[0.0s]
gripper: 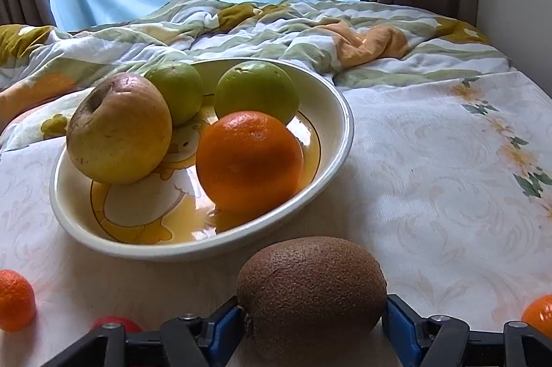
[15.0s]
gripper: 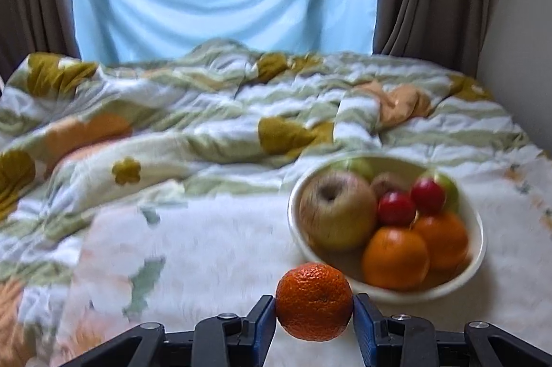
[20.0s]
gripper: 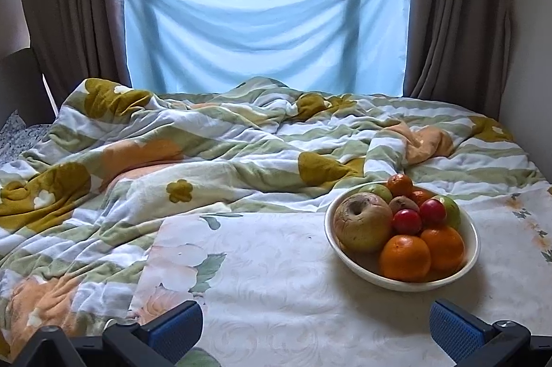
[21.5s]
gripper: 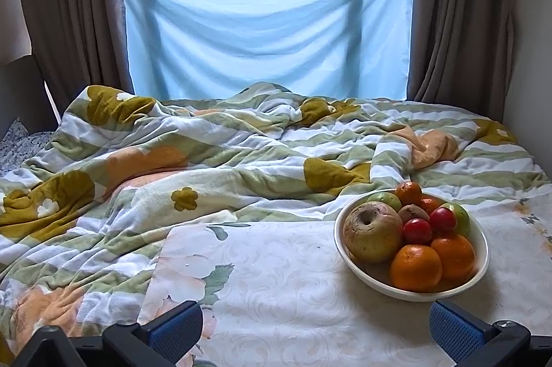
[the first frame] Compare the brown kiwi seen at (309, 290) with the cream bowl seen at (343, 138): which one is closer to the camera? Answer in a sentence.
That would be the brown kiwi.
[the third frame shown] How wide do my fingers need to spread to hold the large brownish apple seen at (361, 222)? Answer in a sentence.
It's about 71 mm across.
